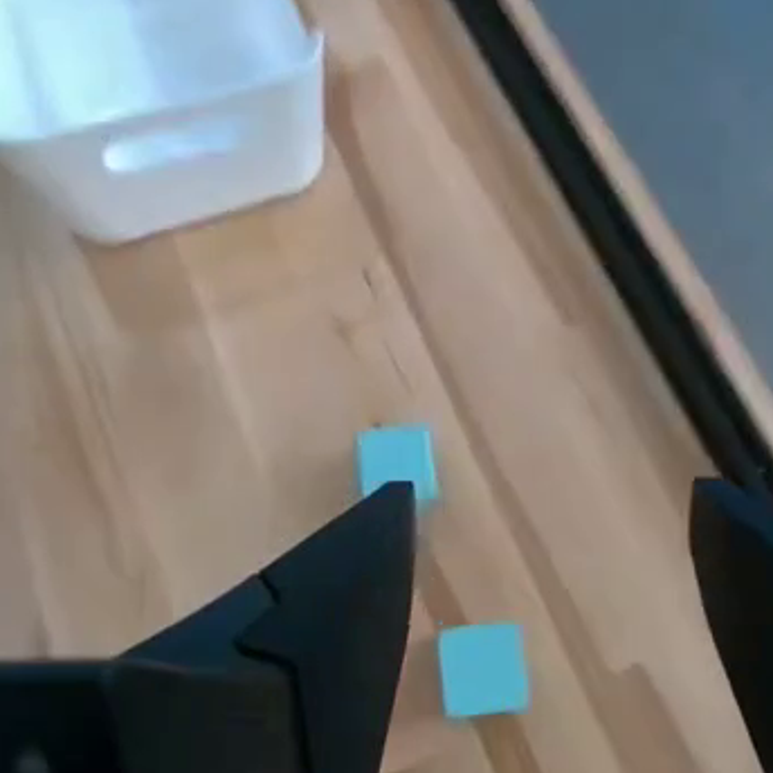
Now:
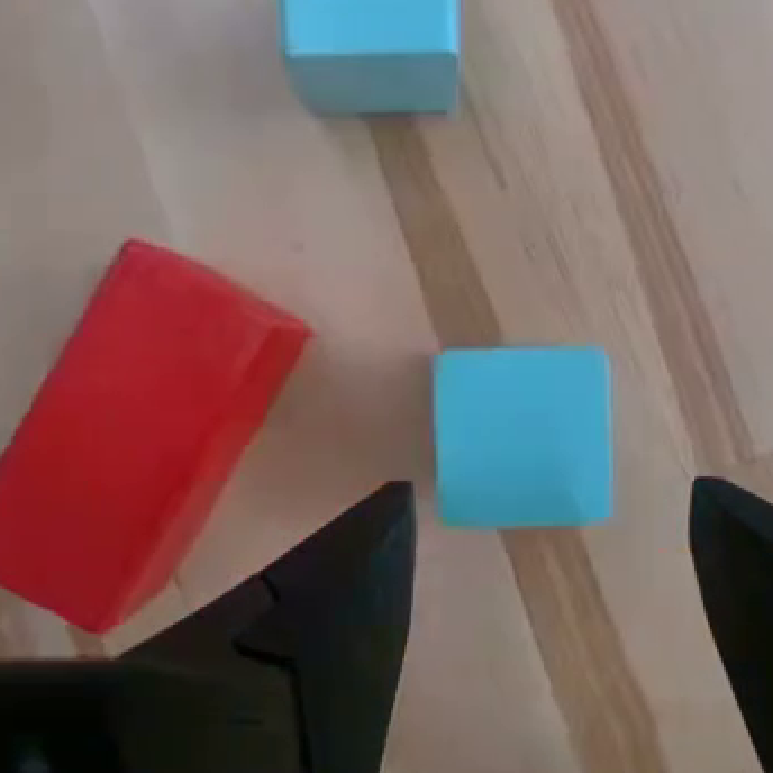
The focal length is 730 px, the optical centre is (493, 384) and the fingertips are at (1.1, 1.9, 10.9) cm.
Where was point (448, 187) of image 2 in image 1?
[430, 539]
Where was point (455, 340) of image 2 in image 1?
[444, 625]
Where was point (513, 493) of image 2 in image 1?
[479, 696]
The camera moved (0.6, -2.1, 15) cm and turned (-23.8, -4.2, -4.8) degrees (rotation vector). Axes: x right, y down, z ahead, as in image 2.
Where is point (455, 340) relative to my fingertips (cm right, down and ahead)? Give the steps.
In image 1: (444, 625)
Lens distortion: small, but the point shifts too little to triangulate reliably
Estimated depth: about 15.2 cm
Right of the camera = (x - centre x) * depth / focal length = (455 - 493) * 15.2 / 730 = -0.8 cm
Down from the camera = (y - centre y) * depth / focal length = (340 - 384) * 15.2 / 730 = -0.9 cm
From the fingertips = (right, down, depth) - fingertips = (-0.8, -0.9, 15.2) - (1.1, 1.9, 10.9) = (-1.9, -2.8, 4.3) cm
Between the fingers? no
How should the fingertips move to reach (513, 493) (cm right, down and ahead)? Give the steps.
In image 1: (479, 696)
Lens distortion: small
Corrected for the turn = (479, 696) rotated by (23.8, 4.2, 4.8) degrees = (520, 376)
Parallax in y = 376 - 493 = -117 px
Pixels from centre = 376 - 384 = -8 px
Depth = (focal length * move down - pixels from centre * move ahead) / parallax = (730 * (-2.1) - (-8) * 15) / (-117) = (-1533 - (-120)) / (-117) = -1413 / (-117) = 12.1 cm
Right of the camera = (x - centre x) * depth / focal length = (513 - 493) * 12.1 / 730 = 0.3 cm
Down from the camera = (y - centre y) * depth / focal length = (493 - 384) * 12.1 / 730 = 1.8 cm
From the fingertips = (right, down, depth) - fingertips = (0.3, 1.8, 12.1) - (1.1, 1.9, 10.9) = (-0.8, -0.1, 1.2) cm
Between the fingers? maybe
